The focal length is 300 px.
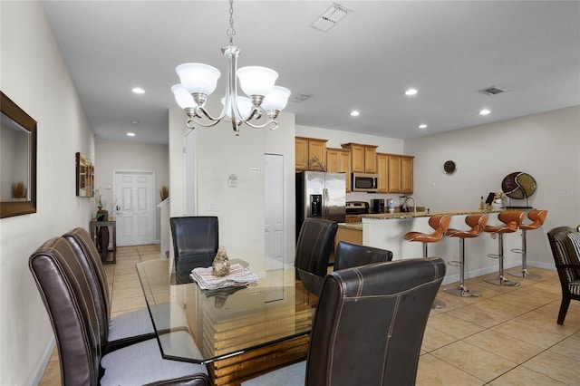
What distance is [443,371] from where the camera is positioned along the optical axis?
7.13 ft

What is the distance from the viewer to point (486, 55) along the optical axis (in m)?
3.02

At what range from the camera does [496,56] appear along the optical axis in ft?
9.97

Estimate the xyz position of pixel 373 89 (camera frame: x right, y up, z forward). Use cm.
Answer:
(110, 136, 398)

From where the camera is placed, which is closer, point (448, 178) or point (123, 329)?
point (123, 329)

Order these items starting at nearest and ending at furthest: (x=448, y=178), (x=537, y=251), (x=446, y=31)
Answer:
(x=446, y=31)
(x=537, y=251)
(x=448, y=178)

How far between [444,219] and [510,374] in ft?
5.34

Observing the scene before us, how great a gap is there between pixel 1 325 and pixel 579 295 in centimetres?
413

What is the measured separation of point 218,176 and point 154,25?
6.97 feet

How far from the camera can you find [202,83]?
6.16ft

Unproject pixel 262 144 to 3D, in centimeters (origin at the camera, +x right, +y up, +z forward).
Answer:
(-41, 73, 454)

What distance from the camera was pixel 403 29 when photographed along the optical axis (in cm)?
253

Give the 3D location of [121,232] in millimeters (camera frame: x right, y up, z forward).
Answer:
(-4227, -991, 7629)

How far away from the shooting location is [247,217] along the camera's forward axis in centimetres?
446

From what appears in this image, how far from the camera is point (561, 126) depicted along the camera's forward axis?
496cm

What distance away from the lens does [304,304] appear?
164cm

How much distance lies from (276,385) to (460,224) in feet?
13.4

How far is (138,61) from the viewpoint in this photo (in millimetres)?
3092

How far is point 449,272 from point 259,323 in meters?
3.77

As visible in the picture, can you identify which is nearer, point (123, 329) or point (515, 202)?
point (123, 329)

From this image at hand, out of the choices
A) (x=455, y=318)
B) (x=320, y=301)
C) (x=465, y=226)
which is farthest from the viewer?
(x=465, y=226)

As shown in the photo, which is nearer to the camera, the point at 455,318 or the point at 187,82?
the point at 187,82

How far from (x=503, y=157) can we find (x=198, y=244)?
571 cm
